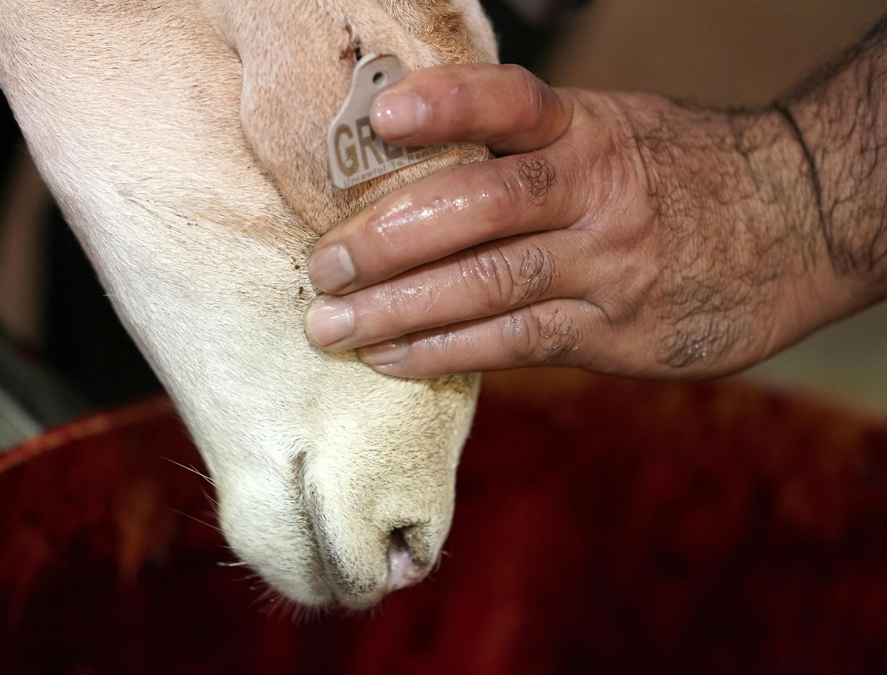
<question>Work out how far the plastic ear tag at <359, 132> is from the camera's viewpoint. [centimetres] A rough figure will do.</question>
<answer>Around 42 centimetres</answer>
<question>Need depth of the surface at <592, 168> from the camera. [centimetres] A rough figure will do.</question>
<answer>Around 50 centimetres</answer>
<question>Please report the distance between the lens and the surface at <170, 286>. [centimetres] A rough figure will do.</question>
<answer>Around 45 centimetres</answer>
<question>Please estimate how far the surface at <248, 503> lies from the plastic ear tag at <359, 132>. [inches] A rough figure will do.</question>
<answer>Around 6 inches</answer>
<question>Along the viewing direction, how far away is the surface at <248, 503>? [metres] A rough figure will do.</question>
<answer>Around 0.48 metres</answer>
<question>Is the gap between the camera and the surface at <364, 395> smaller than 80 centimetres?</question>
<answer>Yes</answer>
